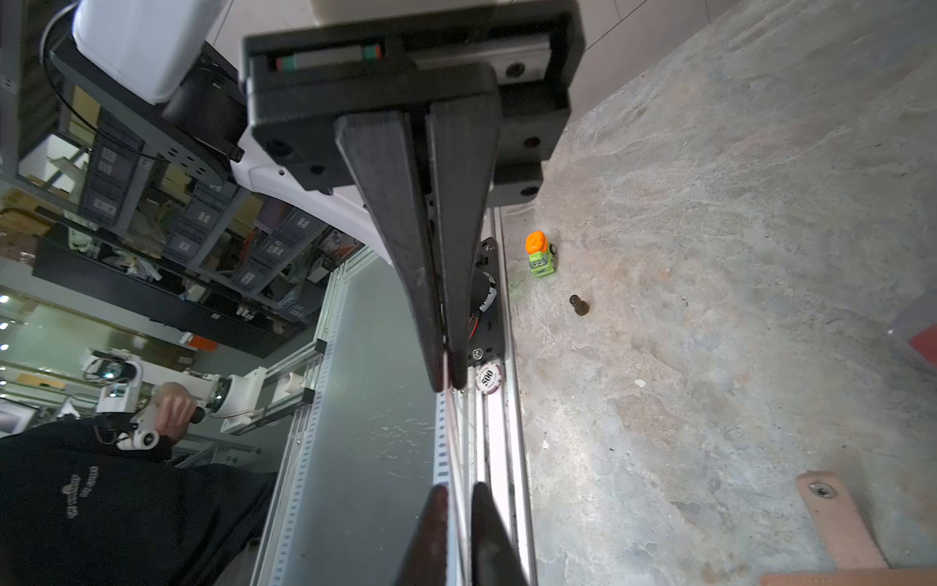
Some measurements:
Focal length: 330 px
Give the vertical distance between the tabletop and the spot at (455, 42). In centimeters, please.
Around 31.4 cm.
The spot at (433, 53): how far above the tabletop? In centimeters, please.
Around 31.7 cm.
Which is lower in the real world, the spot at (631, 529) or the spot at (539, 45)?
The spot at (631, 529).
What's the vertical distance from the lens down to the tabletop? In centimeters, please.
Around 34.0 cm.
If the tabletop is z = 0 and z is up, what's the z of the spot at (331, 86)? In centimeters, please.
Around 33.1 cm.
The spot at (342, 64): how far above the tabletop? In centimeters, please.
Around 33.1 cm.
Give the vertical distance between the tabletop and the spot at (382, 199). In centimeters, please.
Around 30.6 cm.
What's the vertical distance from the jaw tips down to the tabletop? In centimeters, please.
Around 25.8 cm.
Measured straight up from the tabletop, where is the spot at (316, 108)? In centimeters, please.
Around 33.1 cm.
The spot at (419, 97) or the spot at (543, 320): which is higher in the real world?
The spot at (419, 97).
